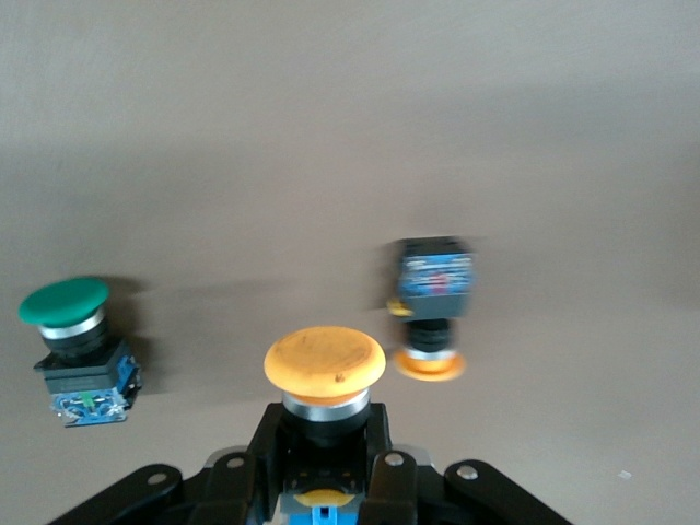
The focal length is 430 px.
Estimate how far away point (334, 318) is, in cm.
25.8
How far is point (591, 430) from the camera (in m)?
0.32
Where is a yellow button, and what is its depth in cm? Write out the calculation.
Location: (317, 361)
Edges: (265, 362), (384, 362)
Apparent span = 384 - 265 = 119 px
Actual span ≈ 3.7 cm
Distance = focal length × actual span / apparent span = 430 × 3.7 / 119 = 13.4 cm
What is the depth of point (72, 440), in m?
0.27
